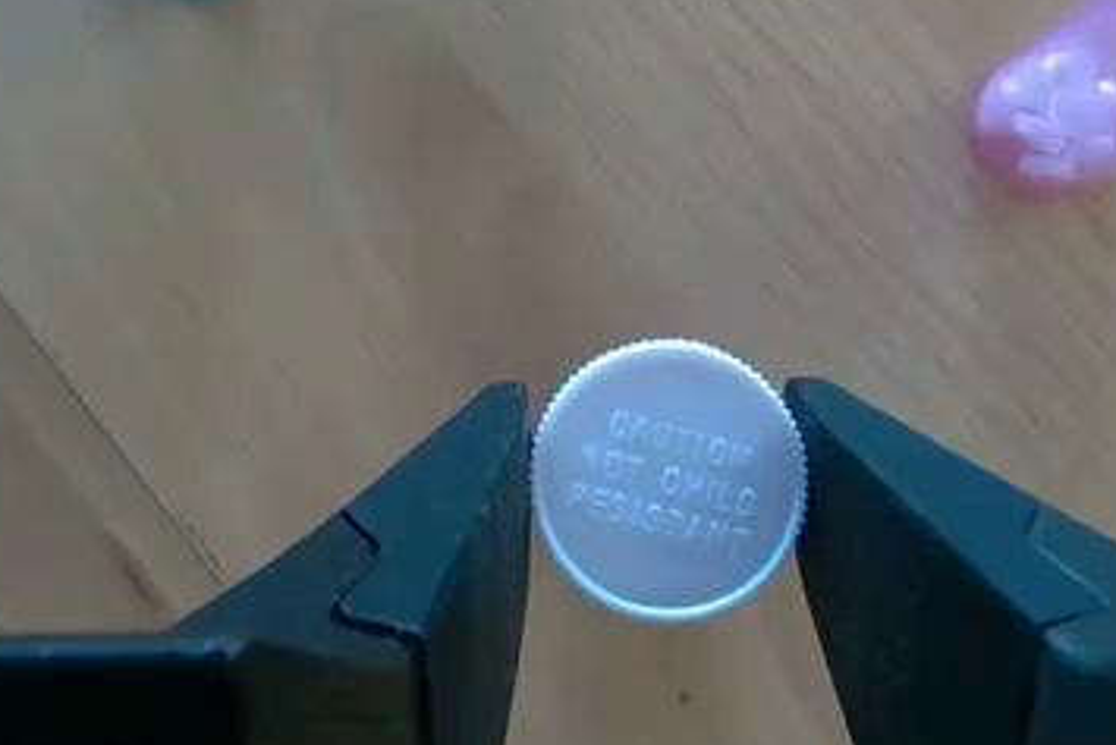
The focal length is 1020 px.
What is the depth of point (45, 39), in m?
0.165
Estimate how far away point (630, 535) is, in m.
0.095
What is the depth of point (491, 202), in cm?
16.2
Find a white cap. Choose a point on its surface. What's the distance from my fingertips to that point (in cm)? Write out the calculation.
Where the fingertips would meet: at (676, 417), depth ≈ 10.9 cm
White cap: at (671, 463), depth ≈ 9.6 cm
Forward = object depth − fingertip depth = 9.6 − 10.9 = -1.3 cm
Right of the fingertips ≈ -0.2 cm
Down from the fingertips ≈ 0.2 cm
Total distance = √(forward² + right² + down²) = √((-1.3)² + (-0.2)² + 0.2²) = 1.3 cm
